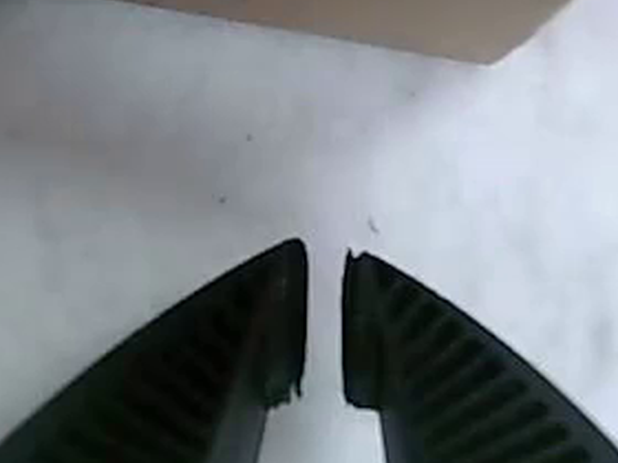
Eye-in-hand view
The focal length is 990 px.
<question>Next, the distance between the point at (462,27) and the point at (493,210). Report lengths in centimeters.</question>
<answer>4.0 centimeters</answer>
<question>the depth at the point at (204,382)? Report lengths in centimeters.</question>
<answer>11.6 centimeters</answer>
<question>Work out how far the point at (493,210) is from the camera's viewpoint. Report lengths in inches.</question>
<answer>6.4 inches</answer>
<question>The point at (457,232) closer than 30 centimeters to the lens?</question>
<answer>Yes</answer>
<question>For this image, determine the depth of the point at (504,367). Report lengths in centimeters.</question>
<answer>11.4 centimeters</answer>
